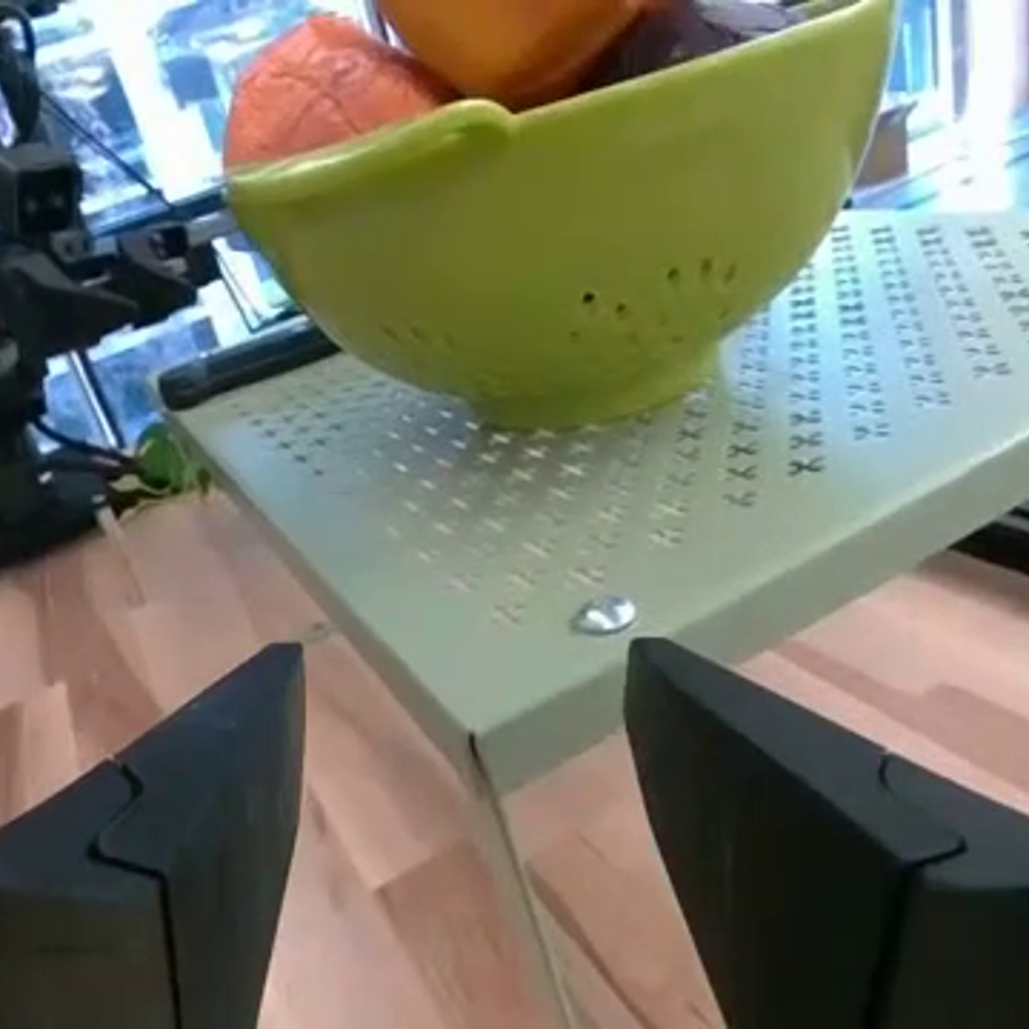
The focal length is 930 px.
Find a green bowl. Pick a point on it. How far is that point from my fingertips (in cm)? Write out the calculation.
Where the fingertips would meet: at (483, 673), depth ≈ 10.9 cm
Green bowl: at (530, 255), depth ≈ 16.0 cm
Forward = object depth - fingertip depth = 16.0 - 10.9 = 5.1 cm
Right of the fingertips ≈ 1.3 cm
Down from the fingertips ≈ -6.4 cm
Distance = sqrt(forward^2 + right^2 + down^2) = sqrt(5.1^2 + 1.3^2 + (-6.4)^2) = 8.3 cm
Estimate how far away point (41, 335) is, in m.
0.531
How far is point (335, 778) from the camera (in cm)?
36.8
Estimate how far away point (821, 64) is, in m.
0.154
